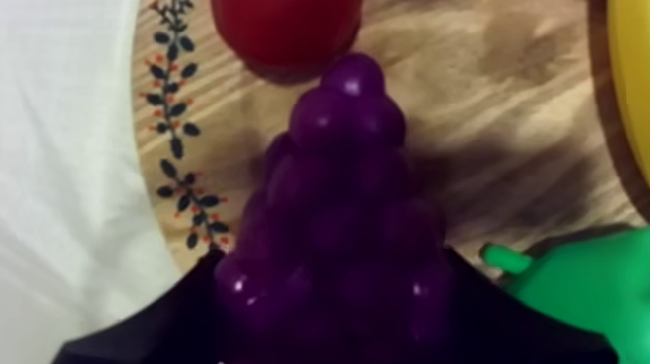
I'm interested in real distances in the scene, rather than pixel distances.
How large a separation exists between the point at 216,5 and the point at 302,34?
30mm

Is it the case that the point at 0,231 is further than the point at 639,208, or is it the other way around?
the point at 0,231

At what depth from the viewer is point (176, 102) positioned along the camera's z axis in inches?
6.86

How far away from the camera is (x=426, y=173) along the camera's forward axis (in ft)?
0.539

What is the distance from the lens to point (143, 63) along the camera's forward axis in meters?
0.173

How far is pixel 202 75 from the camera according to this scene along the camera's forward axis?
6.71 inches

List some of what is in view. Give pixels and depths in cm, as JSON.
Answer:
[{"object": "small red fruit", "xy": [287, 11], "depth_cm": 12.2}]

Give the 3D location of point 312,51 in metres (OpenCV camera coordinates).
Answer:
(-0.004, -0.041, 0.133)

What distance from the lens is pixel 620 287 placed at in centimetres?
10.8

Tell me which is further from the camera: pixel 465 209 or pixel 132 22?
pixel 132 22

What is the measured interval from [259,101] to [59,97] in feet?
0.402

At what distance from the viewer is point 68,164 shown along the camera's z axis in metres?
0.208

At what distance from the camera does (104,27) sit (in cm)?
18.8

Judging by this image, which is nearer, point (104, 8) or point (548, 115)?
point (548, 115)

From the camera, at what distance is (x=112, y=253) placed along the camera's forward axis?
21.1 centimetres

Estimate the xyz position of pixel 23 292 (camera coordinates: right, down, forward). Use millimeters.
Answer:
(-206, 77, 240)

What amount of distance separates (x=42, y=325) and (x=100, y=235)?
105 millimetres
